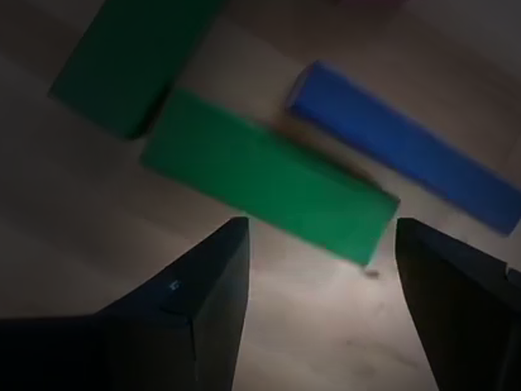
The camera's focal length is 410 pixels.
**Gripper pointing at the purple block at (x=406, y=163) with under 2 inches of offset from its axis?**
yes

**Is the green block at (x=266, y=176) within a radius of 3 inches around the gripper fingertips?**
yes

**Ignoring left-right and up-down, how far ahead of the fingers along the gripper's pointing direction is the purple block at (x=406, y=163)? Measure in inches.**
Counting only the direction the gripper points, the purple block at (x=406, y=163) is ahead of the jaw tips by 0.8 inches.

